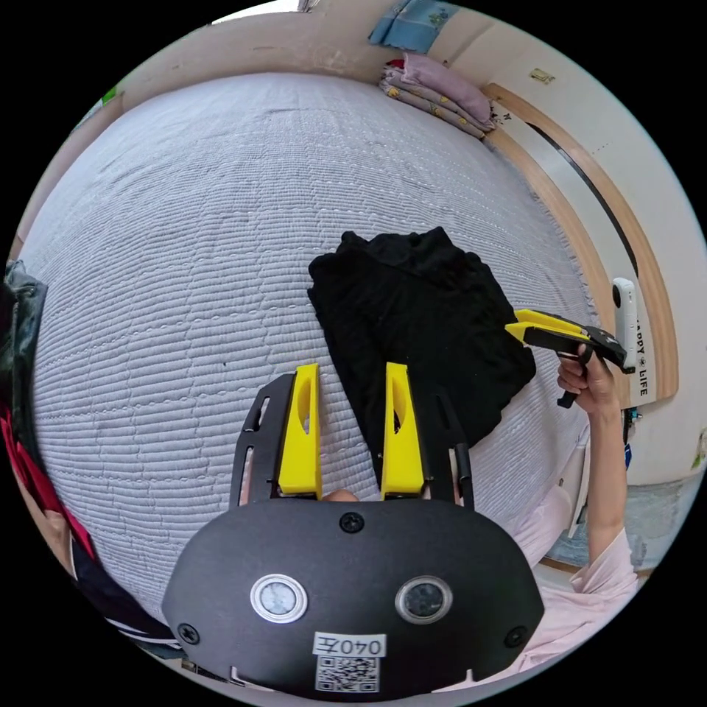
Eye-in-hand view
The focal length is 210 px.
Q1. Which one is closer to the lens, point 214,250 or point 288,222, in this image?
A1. point 214,250

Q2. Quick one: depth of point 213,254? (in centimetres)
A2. about 18.8 centimeters

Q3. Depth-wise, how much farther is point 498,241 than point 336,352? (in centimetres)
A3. about 20.2 centimeters

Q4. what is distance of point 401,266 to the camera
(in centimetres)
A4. about 23.4 centimeters

